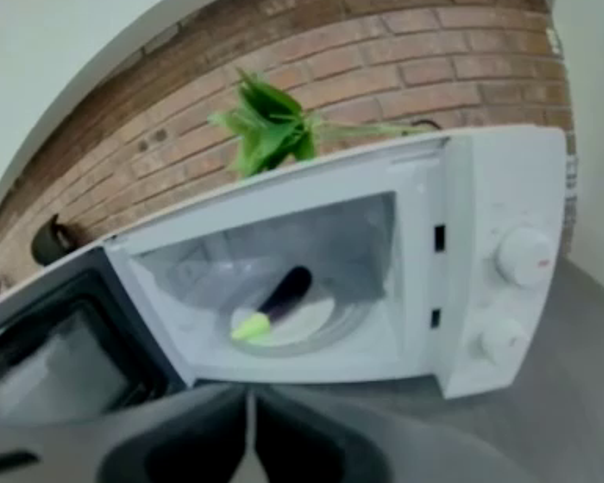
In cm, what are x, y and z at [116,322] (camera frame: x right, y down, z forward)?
(-20.5, 8.8, 20.2)

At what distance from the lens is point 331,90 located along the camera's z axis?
1.567 feet

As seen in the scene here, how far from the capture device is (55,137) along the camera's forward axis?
535 mm

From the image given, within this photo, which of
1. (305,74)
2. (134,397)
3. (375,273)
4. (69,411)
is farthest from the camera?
(305,74)

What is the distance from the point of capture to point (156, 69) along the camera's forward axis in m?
0.470

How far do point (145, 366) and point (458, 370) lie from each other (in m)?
0.348

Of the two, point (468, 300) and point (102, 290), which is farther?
point (102, 290)

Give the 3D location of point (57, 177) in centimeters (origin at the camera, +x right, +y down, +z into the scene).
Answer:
(-89.8, -28.2, 59.4)

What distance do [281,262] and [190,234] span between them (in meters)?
0.296

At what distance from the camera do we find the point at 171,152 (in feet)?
1.801

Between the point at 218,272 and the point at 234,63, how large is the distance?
1.550 feet

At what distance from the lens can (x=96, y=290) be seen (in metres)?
0.185

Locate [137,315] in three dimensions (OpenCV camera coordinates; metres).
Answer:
(-0.195, 0.087, 0.228)

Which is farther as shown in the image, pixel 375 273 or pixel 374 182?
pixel 375 273

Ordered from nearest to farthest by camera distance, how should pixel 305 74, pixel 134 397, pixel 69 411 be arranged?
pixel 69 411
pixel 134 397
pixel 305 74

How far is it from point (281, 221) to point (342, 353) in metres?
0.271

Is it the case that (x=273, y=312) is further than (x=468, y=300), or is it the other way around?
(x=273, y=312)

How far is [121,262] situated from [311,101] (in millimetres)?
482

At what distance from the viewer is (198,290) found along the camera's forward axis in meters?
0.374

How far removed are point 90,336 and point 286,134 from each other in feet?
0.924

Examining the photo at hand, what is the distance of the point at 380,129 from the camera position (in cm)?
49.4

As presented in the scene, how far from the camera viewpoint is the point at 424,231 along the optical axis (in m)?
0.179

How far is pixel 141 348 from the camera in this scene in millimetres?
226
